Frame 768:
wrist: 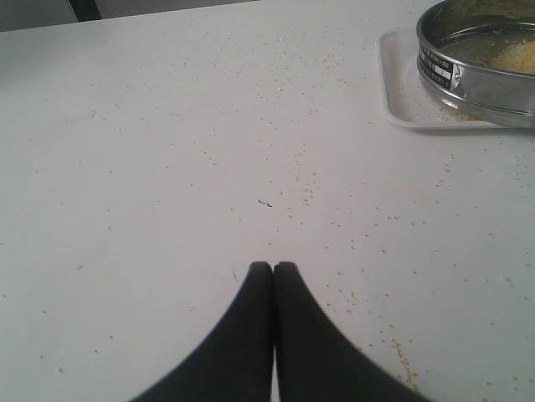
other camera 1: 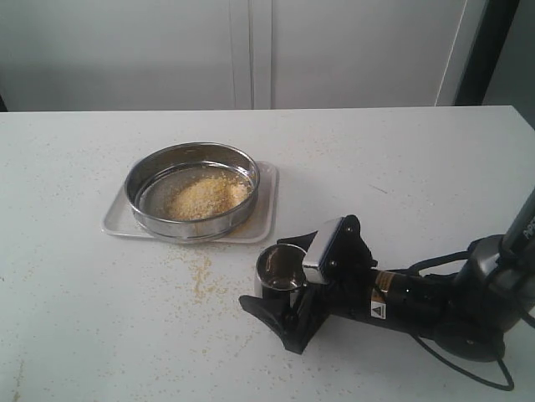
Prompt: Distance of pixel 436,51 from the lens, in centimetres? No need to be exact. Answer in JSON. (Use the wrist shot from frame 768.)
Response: {"answer_cm": 36}

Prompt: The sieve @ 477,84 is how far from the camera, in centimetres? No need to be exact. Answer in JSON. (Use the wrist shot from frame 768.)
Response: {"answer_cm": 34}

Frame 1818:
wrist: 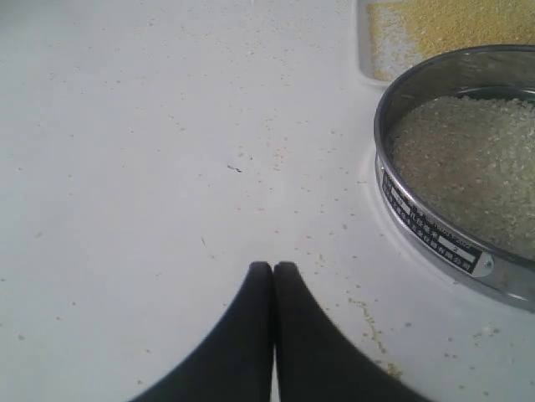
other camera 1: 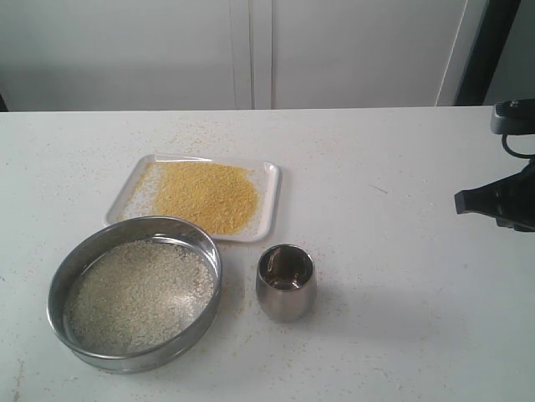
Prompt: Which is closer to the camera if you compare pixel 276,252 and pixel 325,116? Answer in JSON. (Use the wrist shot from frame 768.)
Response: {"answer": "pixel 276,252"}

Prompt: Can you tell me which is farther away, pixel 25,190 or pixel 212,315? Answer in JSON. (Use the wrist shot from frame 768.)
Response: {"answer": "pixel 25,190"}

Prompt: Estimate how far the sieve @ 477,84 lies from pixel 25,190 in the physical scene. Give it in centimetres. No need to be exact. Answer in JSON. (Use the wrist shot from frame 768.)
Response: {"answer_cm": 41}

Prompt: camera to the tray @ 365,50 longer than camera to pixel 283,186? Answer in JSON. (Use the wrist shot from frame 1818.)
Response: {"answer": true}

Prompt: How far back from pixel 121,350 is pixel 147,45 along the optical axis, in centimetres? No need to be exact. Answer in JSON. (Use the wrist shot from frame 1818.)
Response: {"answer_cm": 24}

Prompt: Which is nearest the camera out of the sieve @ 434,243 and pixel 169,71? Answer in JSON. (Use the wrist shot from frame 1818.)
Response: {"answer": "sieve @ 434,243"}

